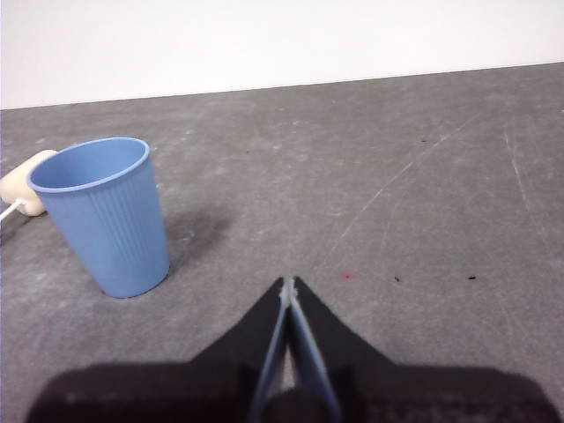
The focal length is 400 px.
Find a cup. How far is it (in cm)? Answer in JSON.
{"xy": [107, 214], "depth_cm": 25.3}
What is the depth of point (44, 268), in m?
0.357
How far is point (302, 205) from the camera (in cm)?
39.4
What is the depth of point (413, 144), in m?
0.474
